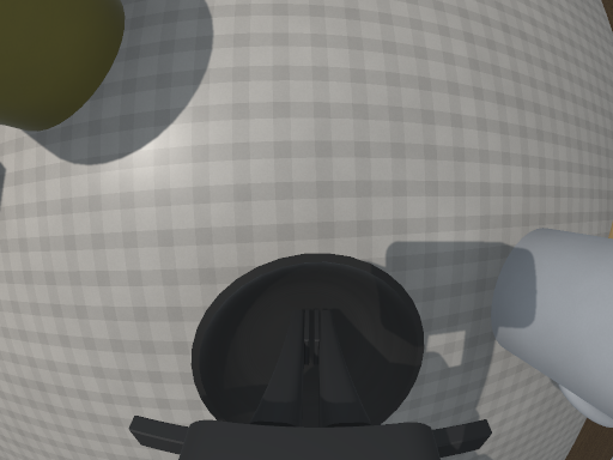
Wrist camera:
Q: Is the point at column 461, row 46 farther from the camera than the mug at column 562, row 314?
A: Yes.
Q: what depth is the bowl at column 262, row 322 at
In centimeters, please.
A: 12.3
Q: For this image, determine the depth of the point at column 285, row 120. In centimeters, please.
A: 11.9
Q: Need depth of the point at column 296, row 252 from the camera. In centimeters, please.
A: 12.6
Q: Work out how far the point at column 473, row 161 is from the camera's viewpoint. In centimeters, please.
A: 13.4
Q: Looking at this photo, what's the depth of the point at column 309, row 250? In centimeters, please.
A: 12.7
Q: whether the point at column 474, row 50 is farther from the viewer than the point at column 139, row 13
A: Yes.
